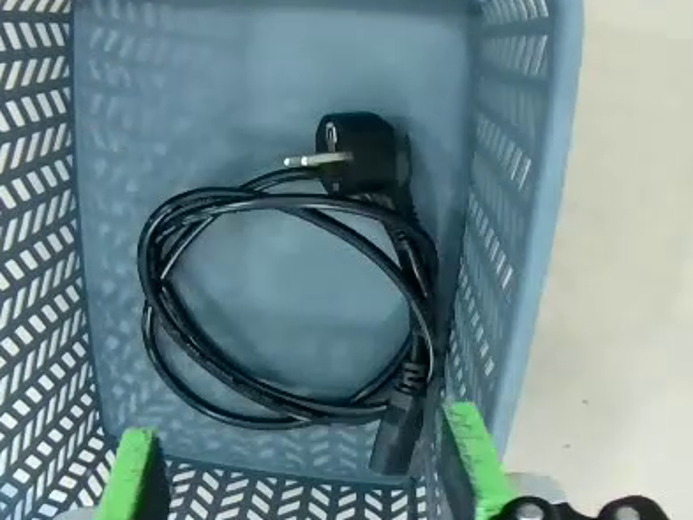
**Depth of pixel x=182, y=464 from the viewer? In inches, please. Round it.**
15 inches

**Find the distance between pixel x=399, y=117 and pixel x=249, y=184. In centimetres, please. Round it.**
8 centimetres

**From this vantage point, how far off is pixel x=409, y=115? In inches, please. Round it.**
12 inches

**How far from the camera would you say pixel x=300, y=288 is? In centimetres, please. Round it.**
33 centimetres

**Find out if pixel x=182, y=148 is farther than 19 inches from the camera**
No

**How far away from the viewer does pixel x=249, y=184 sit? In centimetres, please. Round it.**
31 centimetres

